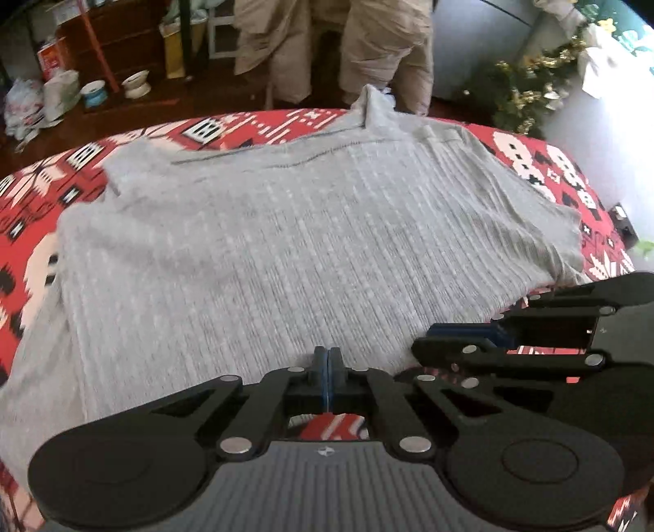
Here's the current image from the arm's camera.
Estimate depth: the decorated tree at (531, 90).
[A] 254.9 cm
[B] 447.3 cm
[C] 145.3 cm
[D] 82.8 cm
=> D
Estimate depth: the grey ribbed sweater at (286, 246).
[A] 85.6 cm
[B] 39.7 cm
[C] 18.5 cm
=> C
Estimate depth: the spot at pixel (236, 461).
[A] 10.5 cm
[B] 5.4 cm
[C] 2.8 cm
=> B
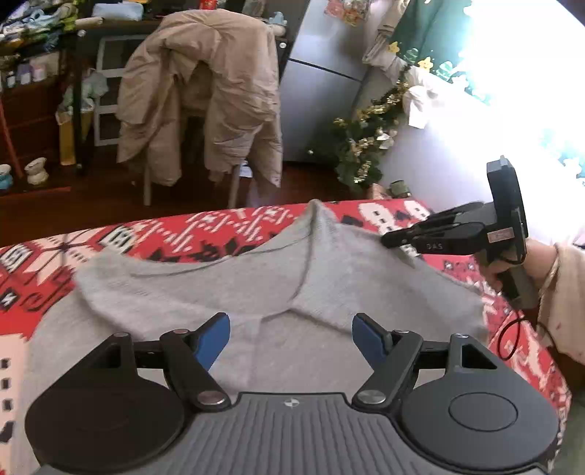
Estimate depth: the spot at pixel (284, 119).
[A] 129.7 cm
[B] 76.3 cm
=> A
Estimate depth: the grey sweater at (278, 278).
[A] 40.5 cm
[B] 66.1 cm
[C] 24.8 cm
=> C
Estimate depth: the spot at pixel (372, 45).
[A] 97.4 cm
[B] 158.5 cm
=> A
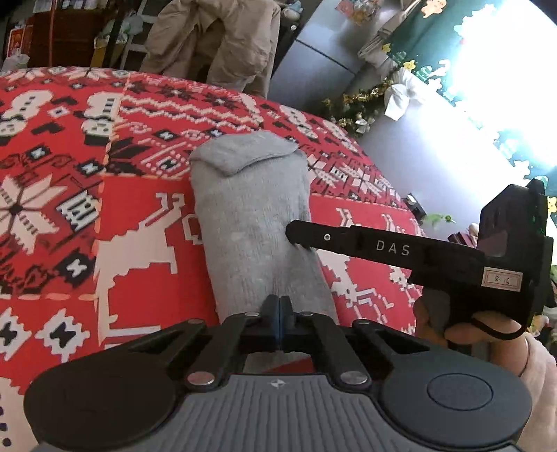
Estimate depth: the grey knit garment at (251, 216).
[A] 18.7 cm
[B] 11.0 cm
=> A
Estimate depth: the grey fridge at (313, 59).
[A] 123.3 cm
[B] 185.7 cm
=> A
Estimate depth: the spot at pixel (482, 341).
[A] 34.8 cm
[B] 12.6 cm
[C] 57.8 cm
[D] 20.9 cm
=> B
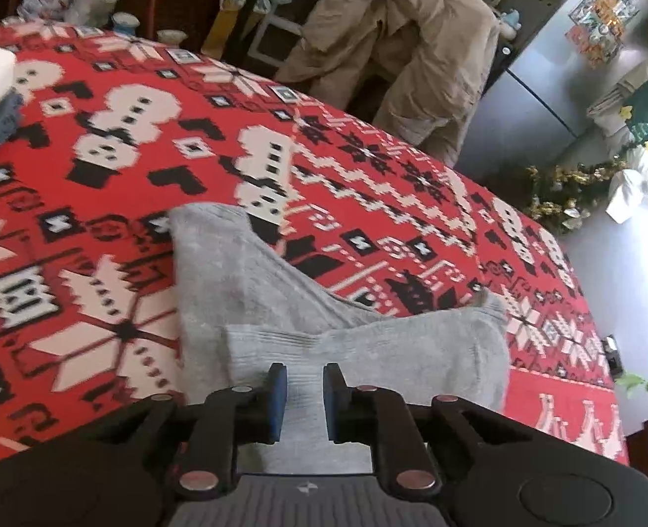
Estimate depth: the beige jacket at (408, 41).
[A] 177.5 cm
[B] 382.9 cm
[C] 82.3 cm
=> C
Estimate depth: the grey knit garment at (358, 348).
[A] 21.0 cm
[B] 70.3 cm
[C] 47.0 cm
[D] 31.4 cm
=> A
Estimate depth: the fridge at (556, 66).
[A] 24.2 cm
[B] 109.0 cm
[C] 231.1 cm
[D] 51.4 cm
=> B
